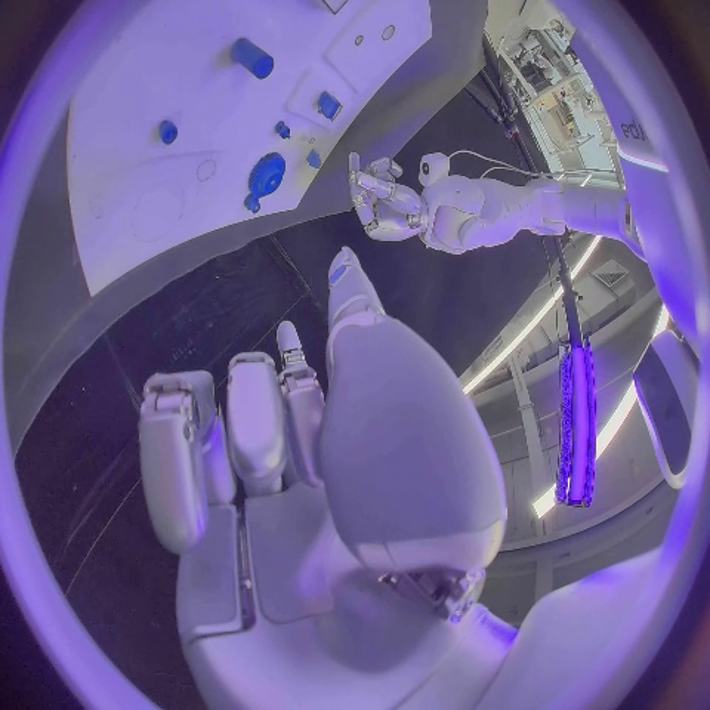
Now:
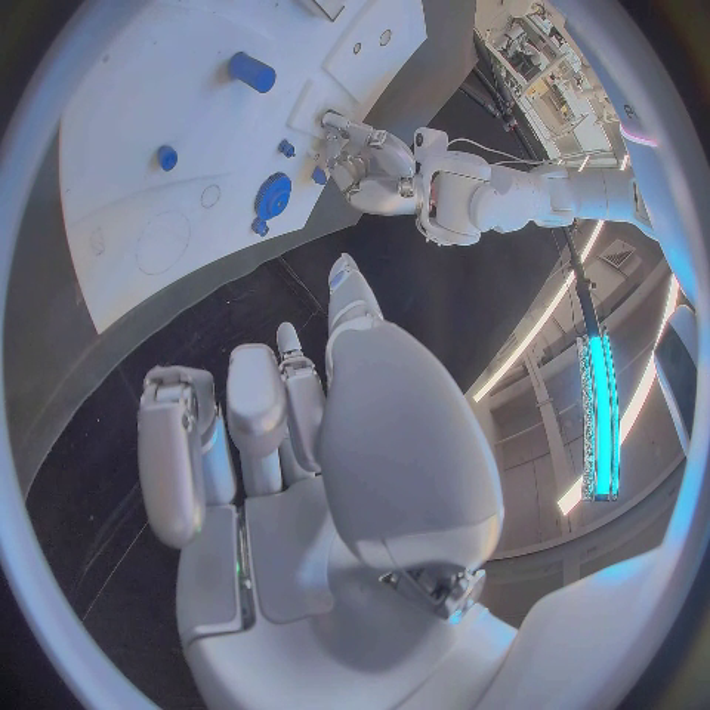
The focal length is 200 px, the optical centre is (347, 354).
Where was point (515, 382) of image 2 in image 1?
[498, 384]
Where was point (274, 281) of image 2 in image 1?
[264, 260]
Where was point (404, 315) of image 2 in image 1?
[392, 306]
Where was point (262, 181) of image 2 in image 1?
[257, 159]
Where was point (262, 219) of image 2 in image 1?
[255, 196]
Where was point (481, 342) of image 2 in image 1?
[467, 340]
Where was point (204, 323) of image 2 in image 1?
[193, 296]
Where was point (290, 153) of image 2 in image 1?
[286, 134]
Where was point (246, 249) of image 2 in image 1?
[238, 224]
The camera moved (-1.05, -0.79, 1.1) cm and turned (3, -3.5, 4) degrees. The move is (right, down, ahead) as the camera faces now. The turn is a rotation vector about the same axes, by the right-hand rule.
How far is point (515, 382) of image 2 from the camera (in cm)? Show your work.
Same point in image 1: (498, 384)
Lens distortion: too large to triangulate
Depth by eye ≈ 242.7 cm
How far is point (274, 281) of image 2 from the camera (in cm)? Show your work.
Same point in image 1: (264, 260)
Lens distortion: too large to triangulate
Depth by eye ≈ 74.5 cm
